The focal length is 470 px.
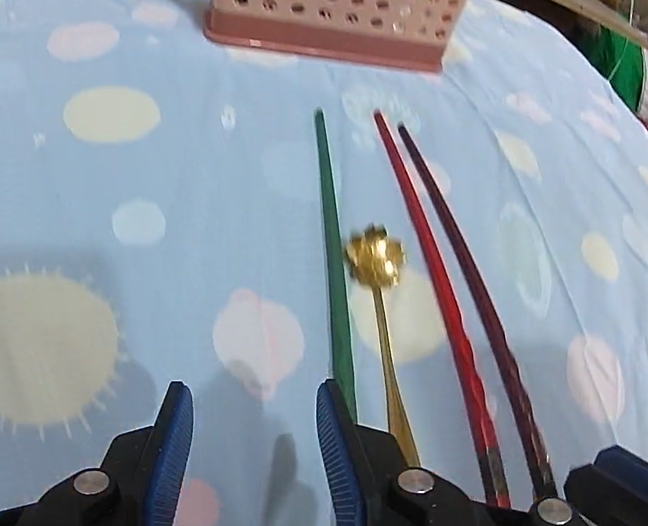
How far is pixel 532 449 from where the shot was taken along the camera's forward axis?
0.177m

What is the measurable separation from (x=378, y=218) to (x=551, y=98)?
0.912ft

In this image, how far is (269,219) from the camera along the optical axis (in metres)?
0.211

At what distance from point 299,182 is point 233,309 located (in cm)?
7.9

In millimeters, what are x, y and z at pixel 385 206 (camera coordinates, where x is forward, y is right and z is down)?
(235, 32, -28)

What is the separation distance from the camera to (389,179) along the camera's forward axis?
0.249m

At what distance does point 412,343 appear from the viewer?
194 millimetres

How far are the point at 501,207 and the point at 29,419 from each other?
256 millimetres

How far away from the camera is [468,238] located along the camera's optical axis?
0.784 ft

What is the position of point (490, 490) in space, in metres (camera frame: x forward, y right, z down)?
(0.161, 0.068, 0.087)

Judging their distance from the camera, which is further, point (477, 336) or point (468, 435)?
point (477, 336)

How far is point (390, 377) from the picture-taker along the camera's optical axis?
0.596 ft

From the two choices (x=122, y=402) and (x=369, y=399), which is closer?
(x=122, y=402)

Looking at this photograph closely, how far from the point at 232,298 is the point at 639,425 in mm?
221

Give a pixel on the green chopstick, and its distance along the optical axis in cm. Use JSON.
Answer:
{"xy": [334, 264], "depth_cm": 20.4}

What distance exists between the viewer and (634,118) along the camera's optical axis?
1.465 ft

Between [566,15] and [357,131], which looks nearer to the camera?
[357,131]

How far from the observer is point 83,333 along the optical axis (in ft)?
0.513
